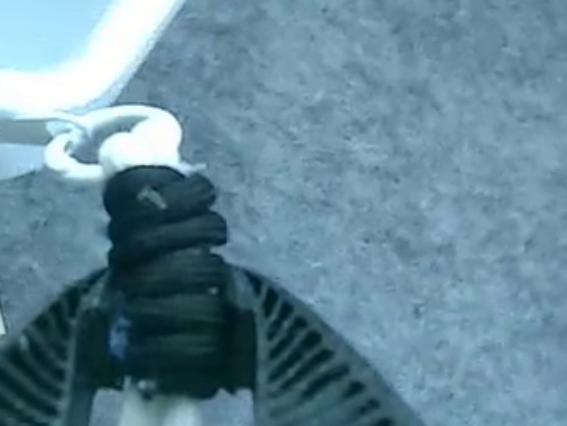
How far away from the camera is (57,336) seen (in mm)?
104

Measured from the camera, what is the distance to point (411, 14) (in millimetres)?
282

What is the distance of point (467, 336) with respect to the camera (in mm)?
242

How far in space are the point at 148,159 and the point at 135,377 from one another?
3.3 cm

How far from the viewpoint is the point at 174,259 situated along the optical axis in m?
0.114

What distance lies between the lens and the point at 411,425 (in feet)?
0.304

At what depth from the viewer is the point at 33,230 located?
0.788 ft

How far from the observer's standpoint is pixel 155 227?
0.373 feet

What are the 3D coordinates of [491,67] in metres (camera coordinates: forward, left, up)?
(0.276, -0.073, 0.052)

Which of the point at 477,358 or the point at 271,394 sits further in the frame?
the point at 477,358

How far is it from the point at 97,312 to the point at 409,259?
153 mm

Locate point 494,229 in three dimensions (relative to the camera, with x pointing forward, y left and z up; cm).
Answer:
(25.4, -6.7, -0.5)

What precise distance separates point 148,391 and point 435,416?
0.139 meters

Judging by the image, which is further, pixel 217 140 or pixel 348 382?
pixel 217 140

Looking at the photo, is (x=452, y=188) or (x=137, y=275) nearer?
(x=137, y=275)

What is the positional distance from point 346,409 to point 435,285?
0.157 metres

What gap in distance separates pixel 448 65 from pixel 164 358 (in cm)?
19.5

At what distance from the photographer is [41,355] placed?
0.327ft

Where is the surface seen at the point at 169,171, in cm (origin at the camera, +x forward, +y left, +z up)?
(11.7, 1.8, 0.6)

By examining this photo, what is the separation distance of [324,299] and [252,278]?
0.123m

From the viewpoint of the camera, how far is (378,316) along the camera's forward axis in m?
0.242
